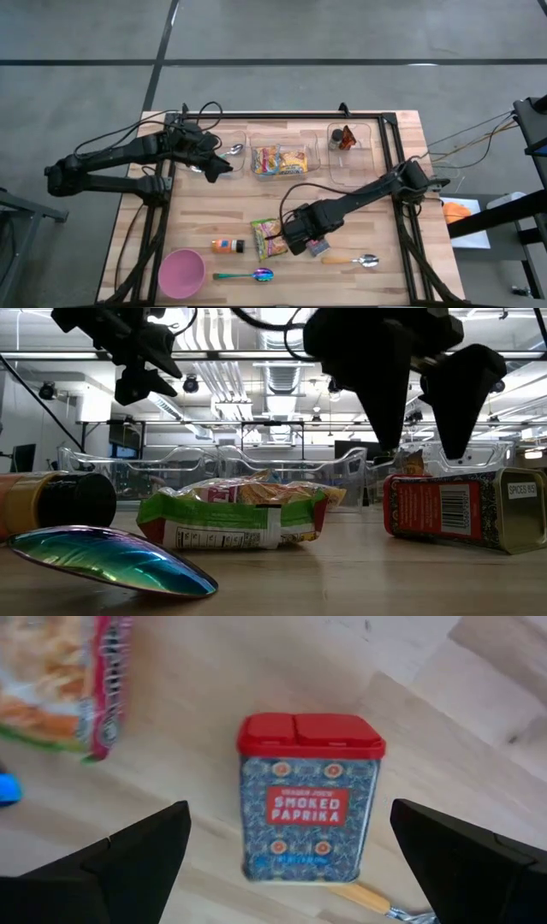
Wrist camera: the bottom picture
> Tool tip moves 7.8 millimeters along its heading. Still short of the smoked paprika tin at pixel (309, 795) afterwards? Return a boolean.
true
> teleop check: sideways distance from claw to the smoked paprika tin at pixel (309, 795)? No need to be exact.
6 millimeters right
